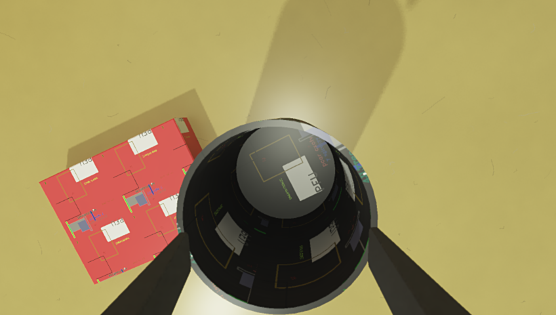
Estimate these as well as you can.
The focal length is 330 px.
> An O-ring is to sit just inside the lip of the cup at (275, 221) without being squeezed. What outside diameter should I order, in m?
0.084 m
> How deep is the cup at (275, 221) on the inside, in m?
0.124 m
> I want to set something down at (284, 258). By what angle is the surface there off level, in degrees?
89 degrees
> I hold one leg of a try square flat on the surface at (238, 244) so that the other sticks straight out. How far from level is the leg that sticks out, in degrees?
1 degree
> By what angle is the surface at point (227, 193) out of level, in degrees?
89 degrees
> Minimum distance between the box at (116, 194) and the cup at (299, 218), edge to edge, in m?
0.013 m
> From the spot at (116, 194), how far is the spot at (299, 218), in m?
0.144 m
